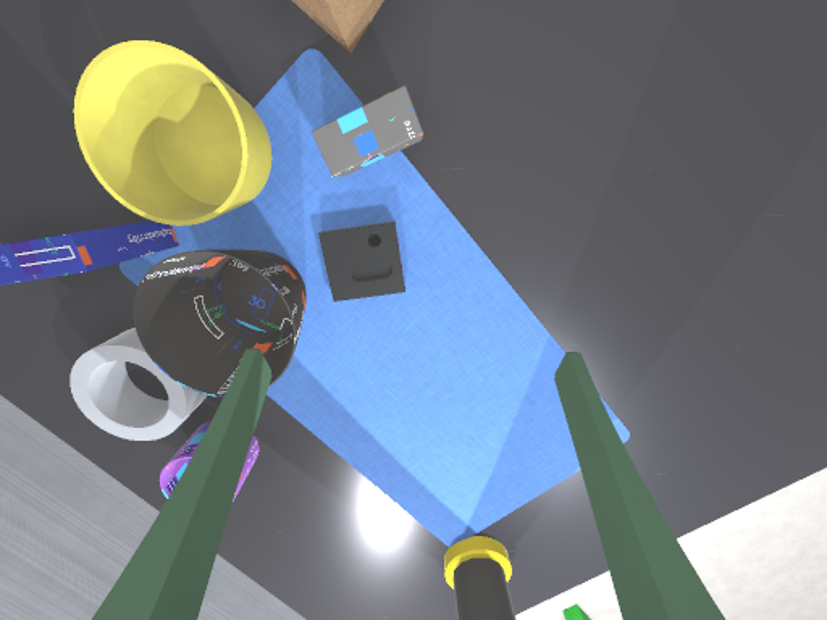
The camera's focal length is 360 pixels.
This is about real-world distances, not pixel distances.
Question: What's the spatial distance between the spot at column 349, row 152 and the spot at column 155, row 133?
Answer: about 18.2 cm

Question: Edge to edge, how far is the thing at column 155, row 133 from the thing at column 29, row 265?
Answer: about 2.0 cm

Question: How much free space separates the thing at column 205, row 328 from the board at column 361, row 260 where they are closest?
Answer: about 2.5 cm

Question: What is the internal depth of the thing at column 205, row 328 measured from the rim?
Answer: about 9.3 cm

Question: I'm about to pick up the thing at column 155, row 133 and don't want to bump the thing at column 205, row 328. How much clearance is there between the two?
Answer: about 2.0 cm

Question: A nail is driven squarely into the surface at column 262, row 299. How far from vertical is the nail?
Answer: about 0°

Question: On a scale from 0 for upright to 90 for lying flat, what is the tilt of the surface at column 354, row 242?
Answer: about 90°

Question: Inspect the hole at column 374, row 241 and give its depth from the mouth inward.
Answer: about 0.8 cm

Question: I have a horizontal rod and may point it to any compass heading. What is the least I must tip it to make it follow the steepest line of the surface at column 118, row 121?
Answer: about 84°

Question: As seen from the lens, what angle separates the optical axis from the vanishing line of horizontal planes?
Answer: about 70°

